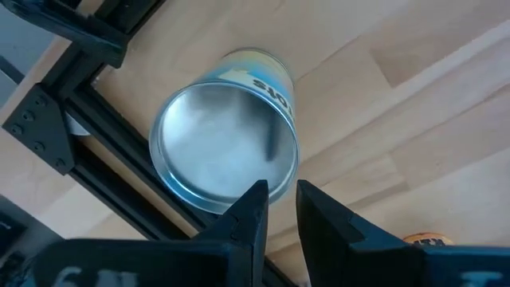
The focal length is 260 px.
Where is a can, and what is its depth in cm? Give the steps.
Position in the image: (224, 144)
Edge pixels: (149, 138), (294, 125)
Span in pixels = √((294 - 149)² + (138 - 125)²) = 146 px
Actual span ≈ 6.2 cm
Distance = focal length × actual span / span in pixels = 260 × 6.2 / 146 = 11.0 cm
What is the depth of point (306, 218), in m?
0.087
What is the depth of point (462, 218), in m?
0.235
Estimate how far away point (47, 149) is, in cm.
21.8
